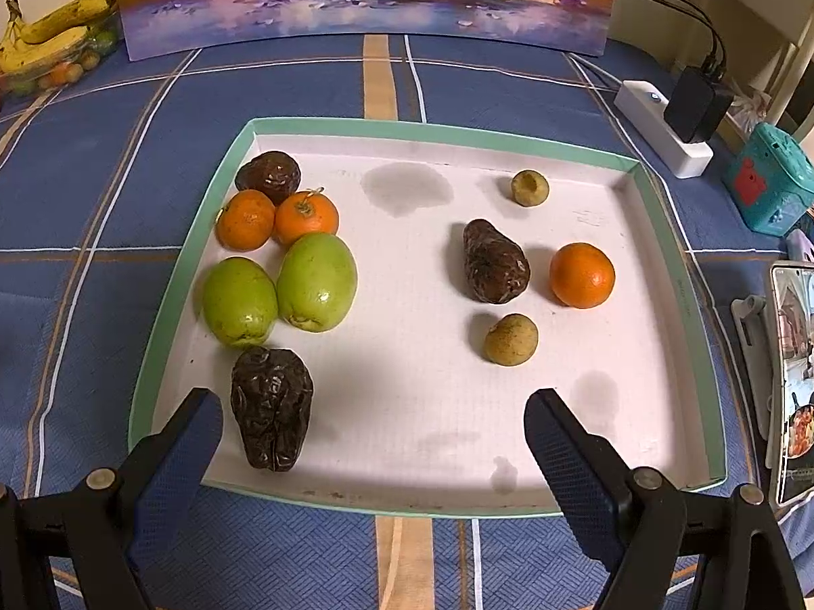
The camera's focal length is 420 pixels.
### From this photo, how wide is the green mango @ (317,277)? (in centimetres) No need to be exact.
approximately 4 centimetres

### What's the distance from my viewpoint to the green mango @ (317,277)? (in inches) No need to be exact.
approximately 7 inches

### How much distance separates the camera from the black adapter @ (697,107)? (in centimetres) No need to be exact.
approximately 25 centimetres

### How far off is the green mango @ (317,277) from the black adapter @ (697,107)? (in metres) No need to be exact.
approximately 0.34 metres

